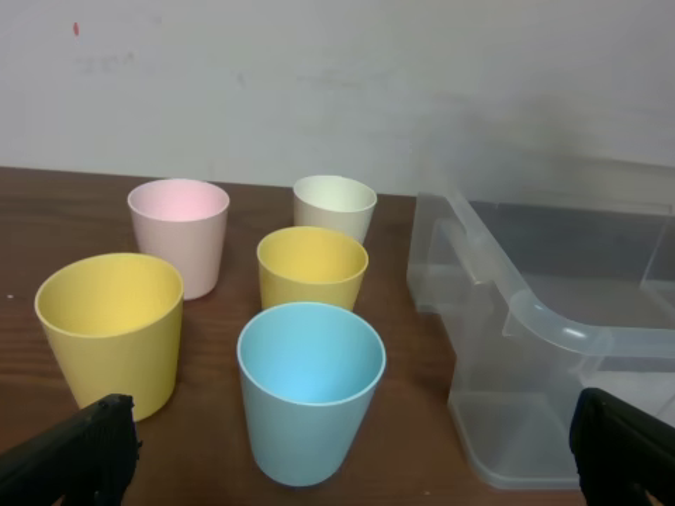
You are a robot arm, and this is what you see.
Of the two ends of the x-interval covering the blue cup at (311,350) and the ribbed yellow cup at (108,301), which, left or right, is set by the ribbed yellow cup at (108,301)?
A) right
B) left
B
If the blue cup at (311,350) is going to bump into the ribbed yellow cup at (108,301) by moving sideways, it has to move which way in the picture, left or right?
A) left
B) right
A
